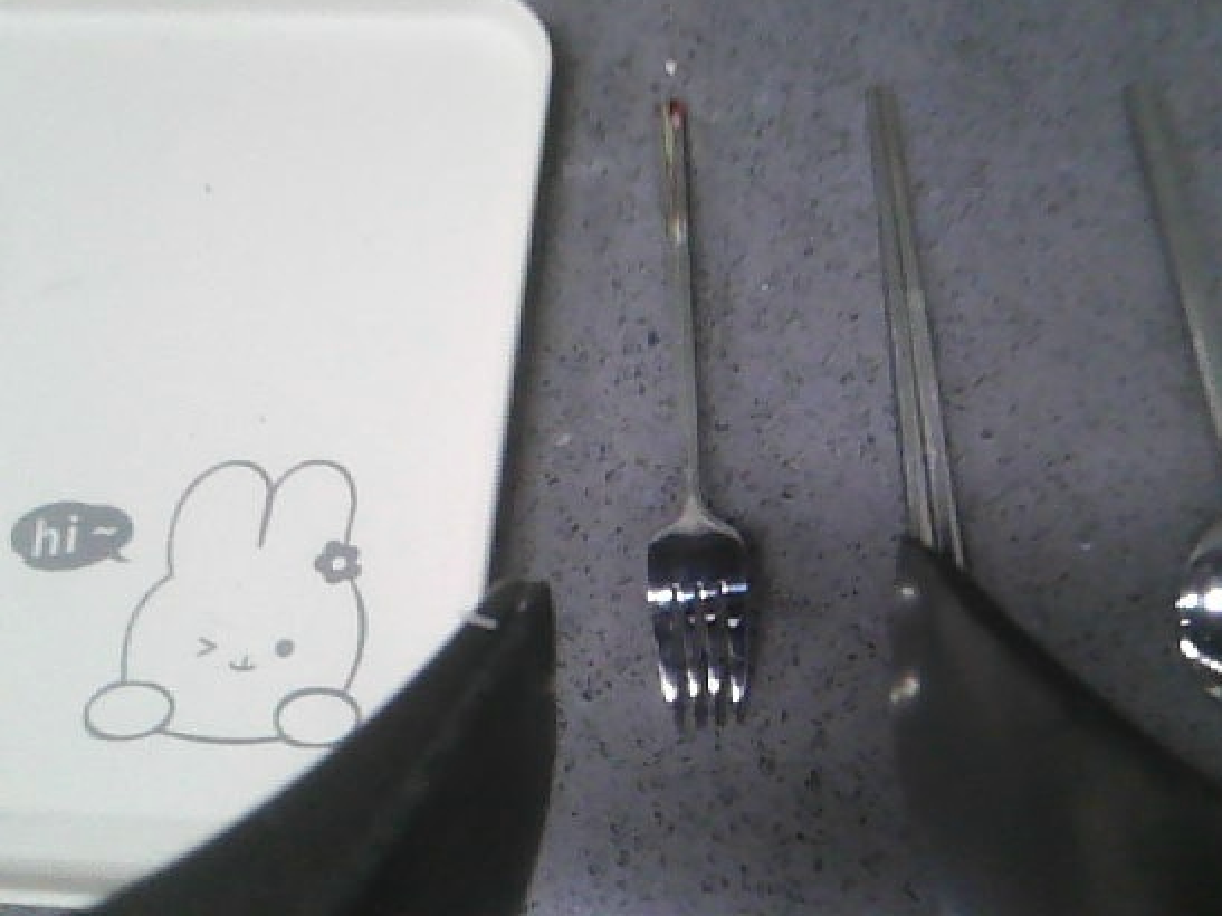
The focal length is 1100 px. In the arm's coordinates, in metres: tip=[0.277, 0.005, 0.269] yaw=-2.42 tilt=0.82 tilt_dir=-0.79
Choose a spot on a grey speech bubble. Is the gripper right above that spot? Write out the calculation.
Grey speech bubble: pixel (61, 535)
Spot straight below the gripper: (779, 792)
Gap right in the image ~ -0.183 m
Gap up in the image ~ 0.066 m
Image right, in the arm's axes = (cos(yaw), sin(yaw)) = (cos(-2.42), sin(-2.42)) = (-0.751, -0.661)
Image up, in the arm's axes = (-sin(yaw), cos(yaw)) = (0.661, -0.751)
Move = gap right * image right + gap up * image up = -0.183 * (-0.751, -0.661) + 0.066 * (0.661, -0.751) = (0.181, 0.071) m
New position = tip + move = (0.277, 0.005) + (0.181, 0.071) = (0.458, 0.076) m
Length of the move = sqrt(0.181**2 + 0.071**2) = 0.194 m
Lined up (within 0.02 m)? 0.194 >= 0.02, so no
